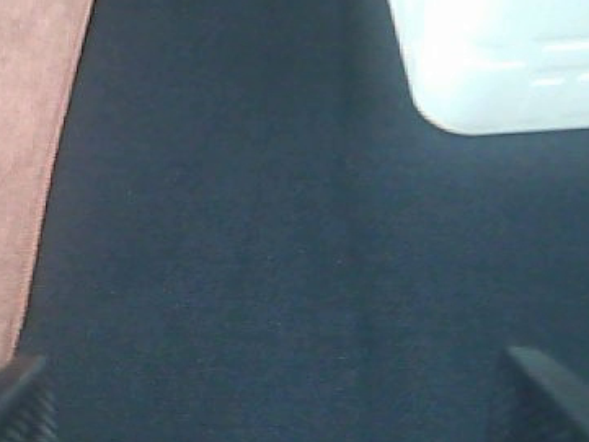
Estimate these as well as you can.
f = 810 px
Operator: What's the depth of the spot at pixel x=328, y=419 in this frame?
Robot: 0.377m
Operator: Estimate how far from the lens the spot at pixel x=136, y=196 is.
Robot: 0.444m
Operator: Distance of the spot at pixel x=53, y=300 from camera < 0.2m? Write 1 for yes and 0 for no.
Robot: 0
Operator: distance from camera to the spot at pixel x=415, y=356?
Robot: 0.394m
